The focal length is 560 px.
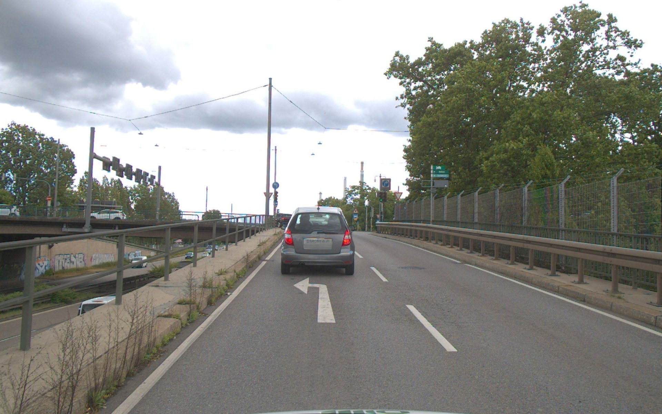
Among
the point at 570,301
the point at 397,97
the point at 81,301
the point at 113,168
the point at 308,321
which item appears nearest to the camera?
the point at 308,321

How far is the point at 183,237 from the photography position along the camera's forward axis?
168 ft

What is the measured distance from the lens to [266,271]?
1358 cm

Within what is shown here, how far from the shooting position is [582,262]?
11.5m

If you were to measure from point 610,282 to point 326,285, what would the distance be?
5.67 metres

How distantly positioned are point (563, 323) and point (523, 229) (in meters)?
9.14

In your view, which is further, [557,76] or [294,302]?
[557,76]

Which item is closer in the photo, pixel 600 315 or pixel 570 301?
pixel 600 315

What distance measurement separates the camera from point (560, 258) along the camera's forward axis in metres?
14.0

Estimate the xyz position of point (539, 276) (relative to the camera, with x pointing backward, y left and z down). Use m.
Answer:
(-12.33, -4.49, 1.54)

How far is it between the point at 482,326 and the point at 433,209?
822 inches

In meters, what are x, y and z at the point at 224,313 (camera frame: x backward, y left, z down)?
(-8.08, 1.62, 1.52)

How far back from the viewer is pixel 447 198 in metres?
31.5

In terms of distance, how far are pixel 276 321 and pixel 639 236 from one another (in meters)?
7.36

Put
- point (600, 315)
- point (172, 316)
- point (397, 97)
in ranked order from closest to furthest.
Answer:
point (172, 316), point (600, 315), point (397, 97)

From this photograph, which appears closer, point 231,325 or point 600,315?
point 231,325

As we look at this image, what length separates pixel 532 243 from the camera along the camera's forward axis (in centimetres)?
1385

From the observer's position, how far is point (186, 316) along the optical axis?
23.8 ft

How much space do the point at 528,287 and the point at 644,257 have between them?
2.65 meters

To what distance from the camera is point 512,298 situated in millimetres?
9910

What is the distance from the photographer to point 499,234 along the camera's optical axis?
1623cm

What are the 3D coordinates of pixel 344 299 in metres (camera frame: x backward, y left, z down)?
(-9.52, -0.14, 1.56)

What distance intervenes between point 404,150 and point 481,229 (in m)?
18.1
